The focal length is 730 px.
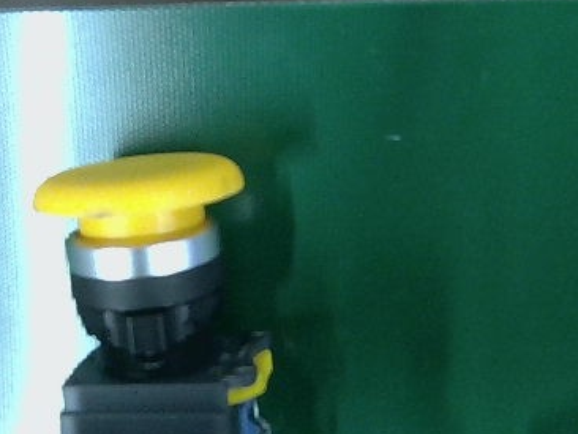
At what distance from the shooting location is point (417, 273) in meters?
0.15

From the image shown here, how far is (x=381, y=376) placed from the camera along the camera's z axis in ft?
0.50

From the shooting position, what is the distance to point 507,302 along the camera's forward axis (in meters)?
0.15

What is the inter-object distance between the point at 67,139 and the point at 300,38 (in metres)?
0.05

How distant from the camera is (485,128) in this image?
14.5cm

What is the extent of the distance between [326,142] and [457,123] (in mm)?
25

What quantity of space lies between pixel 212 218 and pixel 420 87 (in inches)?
1.92

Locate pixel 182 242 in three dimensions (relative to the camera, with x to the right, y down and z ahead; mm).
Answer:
(-19, 5, 133)

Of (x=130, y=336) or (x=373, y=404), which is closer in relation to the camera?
(x=130, y=336)

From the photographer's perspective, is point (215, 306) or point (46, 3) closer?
point (215, 306)

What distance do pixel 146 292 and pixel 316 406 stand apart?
0.05 metres

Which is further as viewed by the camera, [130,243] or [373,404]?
[373,404]

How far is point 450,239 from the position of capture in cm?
14.8

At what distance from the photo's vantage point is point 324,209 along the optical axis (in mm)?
150

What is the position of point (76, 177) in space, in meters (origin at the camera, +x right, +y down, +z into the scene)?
(-0.040, -0.008, 0.137)

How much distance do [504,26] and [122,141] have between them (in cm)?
7.8

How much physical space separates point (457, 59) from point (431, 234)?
0.03 metres

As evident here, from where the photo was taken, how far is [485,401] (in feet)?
0.50

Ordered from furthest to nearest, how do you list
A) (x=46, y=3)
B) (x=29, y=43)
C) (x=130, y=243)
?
(x=46, y=3), (x=29, y=43), (x=130, y=243)

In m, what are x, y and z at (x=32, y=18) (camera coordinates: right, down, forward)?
(-0.053, -0.041, 0.150)

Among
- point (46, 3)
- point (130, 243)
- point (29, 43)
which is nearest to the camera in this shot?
point (130, 243)

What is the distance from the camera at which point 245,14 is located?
5.77 inches

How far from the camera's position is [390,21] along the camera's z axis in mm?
144
